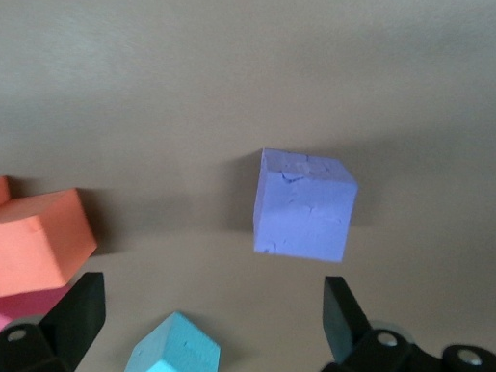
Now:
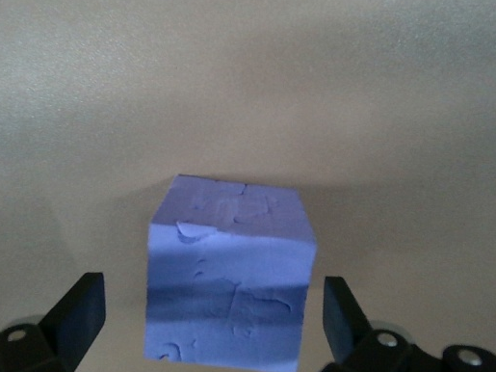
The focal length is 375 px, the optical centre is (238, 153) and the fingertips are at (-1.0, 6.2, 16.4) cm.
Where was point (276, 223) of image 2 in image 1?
[333, 175]
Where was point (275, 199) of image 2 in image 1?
[328, 164]
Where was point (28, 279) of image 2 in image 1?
[159, 214]
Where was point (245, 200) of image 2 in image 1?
[311, 164]
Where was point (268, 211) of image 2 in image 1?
[326, 169]
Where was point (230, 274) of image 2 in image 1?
[309, 201]
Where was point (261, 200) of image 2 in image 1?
[320, 164]
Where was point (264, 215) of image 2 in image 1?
[325, 171]
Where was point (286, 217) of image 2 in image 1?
[337, 172]
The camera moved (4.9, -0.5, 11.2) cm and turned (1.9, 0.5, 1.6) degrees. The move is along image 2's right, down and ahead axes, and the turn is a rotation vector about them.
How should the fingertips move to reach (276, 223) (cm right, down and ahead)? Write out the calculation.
Same point in image 1: (333, 175)
Lens distortion: small
Corrected for the turn = (333, 175) rotated by (-1.9, -0.5, -1.6) degrees = (330, 185)
Parallax in x = 330 - 276 = 54 px
Pixels from centre = 330 - 238 = 92 px
Depth = (focal length × move right - pixels from centre × move ahead) / parallax = (375 × 4.9 - 92 × 11.2) / 54 = (1837.5 - 1030.4) / 54 = 807.1 / 54 = 14.9 cm
Right of the camera = (x - centre x) × depth / focal length = (276 - 238) × 14.9 / 375 = 1.5 cm
Down from the camera = (y - centre y) × depth / focal length = (223 - 153) × 14.9 / 375 = 2.8 cm
Offset = (right, down, depth) - fingertips = (1.5, 2.8, 14.9) - (-1.0, 6.2, 16.4) = (2.5, -3.4, -1.5) cm
If I closed now, would that point be between the fingertips? no
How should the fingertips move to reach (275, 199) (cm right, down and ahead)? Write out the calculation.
Same point in image 1: (328, 164)
Lens distortion: small
Corrected for the turn = (328, 164) rotated by (-1.9, -0.5, -1.6) degrees = (325, 174)
Parallax in x = 325 - 275 = 50 px
Pixels from centre = 325 - 238 = 87 px
Depth = (focal length × move right - pixels from centre × move ahead) / parallax = (375 × 4.9 - 87 × 11.2) / 50 = (1837.5 - 974.4) / 50 = 863.1 / 50 = 17.3 cm
Right of the camera = (x - centre x) × depth / focal length = (275 - 238) × 17.3 / 375 = 1.7 cm
Down from the camera = (y - centre y) × depth / focal length = (199 - 153) × 17.3 / 375 = 2.1 cm
Offset = (right, down, depth) - fingertips = (1.7, 2.1, 17.3) - (-1.0, 6.2, 16.4) = (2.7, -4.1, 0.9) cm
If I closed now, would that point be between the fingertips? no
